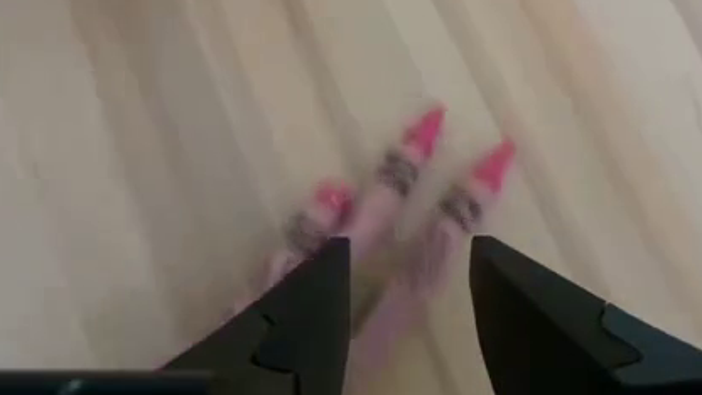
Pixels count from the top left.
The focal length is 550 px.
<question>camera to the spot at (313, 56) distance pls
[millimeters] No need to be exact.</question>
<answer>131</answer>
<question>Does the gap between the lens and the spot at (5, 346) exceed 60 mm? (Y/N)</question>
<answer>Y.</answer>
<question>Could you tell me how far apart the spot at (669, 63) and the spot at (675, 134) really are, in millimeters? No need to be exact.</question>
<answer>18</answer>
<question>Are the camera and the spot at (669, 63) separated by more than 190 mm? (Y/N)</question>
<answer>N.</answer>
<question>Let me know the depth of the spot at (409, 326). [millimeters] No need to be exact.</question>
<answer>125</answer>
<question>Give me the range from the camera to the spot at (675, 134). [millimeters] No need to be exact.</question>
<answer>132</answer>
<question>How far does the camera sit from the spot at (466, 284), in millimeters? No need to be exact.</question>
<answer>126</answer>
